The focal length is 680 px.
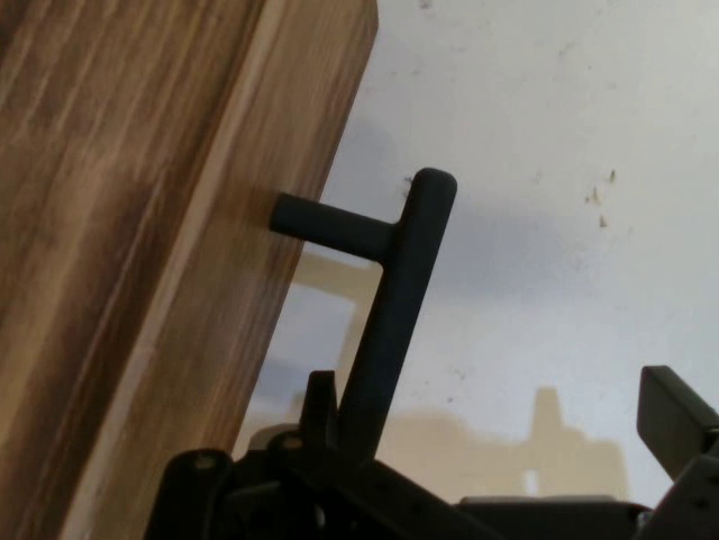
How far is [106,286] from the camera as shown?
0.503 ft

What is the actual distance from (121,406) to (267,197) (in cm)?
8.3

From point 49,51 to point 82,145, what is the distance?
1.00 inches

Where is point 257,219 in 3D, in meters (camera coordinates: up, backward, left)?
(0.015, -0.212, 0.032)

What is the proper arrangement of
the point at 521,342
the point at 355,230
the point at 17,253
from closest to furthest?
1. the point at 17,253
2. the point at 355,230
3. the point at 521,342

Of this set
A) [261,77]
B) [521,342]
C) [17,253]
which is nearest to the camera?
[17,253]

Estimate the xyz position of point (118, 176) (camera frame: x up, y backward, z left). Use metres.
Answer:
(0.021, -0.156, 0.055)

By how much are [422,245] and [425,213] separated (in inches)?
0.41

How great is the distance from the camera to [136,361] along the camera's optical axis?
0.159 m

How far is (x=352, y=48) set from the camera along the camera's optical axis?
0.871 feet

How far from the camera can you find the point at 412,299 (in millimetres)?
211

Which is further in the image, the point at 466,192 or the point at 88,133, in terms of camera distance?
the point at 466,192

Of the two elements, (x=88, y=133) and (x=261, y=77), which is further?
(x=261, y=77)

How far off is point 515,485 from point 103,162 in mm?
189

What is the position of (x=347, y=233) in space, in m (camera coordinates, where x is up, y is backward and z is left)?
(0.011, -0.217, 0.004)

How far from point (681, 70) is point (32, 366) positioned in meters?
0.271

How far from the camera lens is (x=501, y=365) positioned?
26.9 cm

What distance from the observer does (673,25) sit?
0.294 meters

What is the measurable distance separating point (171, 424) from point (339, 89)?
5.63 inches

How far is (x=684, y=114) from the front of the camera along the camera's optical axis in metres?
0.285

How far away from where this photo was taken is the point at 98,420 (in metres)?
0.154

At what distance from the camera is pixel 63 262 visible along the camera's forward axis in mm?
151

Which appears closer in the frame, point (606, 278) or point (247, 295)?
point (247, 295)
